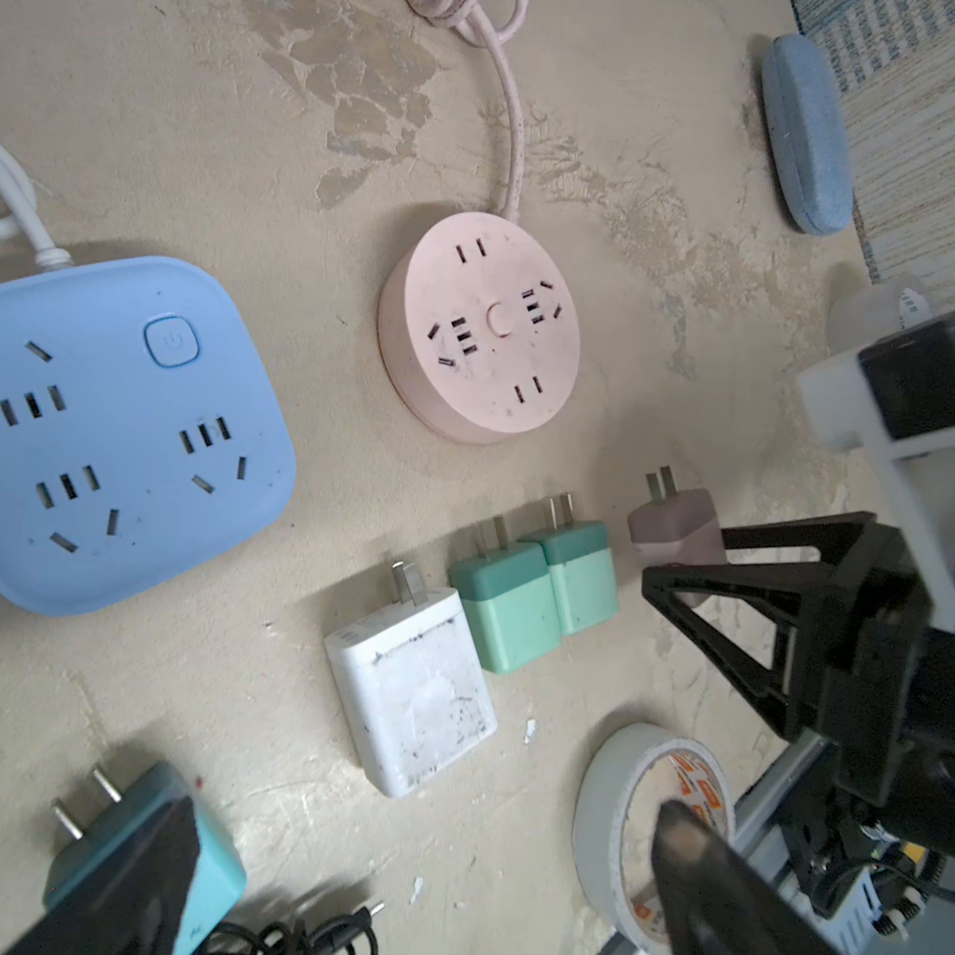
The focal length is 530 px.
Operator: Which way, right or left in the camera's view, would the teal plug at <221, 860> move if kicked on the side turned away from the mauve plug at <672, 521>?
Robot: Right
Operator: Rotating the image by a full turn, which half holds the mauve plug at <672, 521>, left or right?
Robot: Right
Operator: If the mauve plug at <672, 521> and the teal plug at <221, 860> were slid sideways until both sat on one line of sight from the camera, which would be hidden behind the other, the teal plug at <221, 860> or the mauve plug at <672, 521>?
Robot: The mauve plug
Operator: Suppose the teal plug at <221, 860> were placed in the mauve plug at <672, 521>'s spot. Would it appear larger in the camera image than it does now?
Robot: No
